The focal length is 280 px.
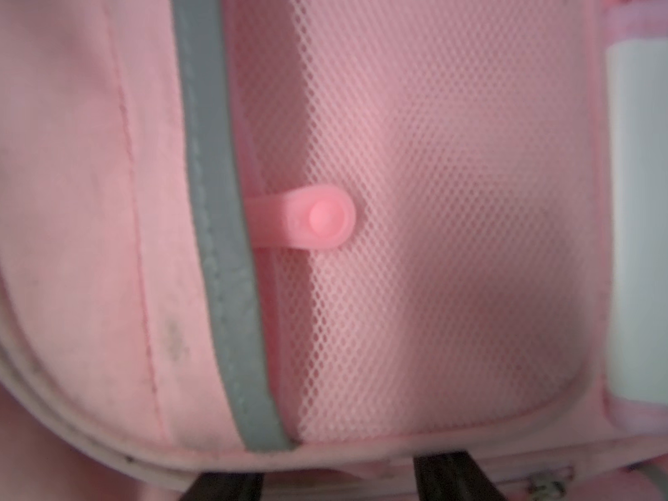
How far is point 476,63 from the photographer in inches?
2.70

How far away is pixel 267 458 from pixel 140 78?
90mm

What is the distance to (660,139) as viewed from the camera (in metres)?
0.07

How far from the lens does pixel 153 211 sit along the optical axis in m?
0.06

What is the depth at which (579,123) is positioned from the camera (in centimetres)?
7.7

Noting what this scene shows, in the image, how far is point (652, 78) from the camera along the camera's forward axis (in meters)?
0.08

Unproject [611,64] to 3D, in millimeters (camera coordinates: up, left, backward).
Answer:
(51, -82, -78)

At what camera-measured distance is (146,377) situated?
70 millimetres

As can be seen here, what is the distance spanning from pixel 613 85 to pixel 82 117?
140 millimetres

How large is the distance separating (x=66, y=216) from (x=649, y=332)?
162 mm

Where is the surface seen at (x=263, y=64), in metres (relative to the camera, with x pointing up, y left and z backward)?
(0.037, 0.015, -0.061)

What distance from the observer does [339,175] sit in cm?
6.5

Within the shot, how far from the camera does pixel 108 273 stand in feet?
0.22

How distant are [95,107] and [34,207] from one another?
0.081 ft

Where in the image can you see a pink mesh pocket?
(435, 260)
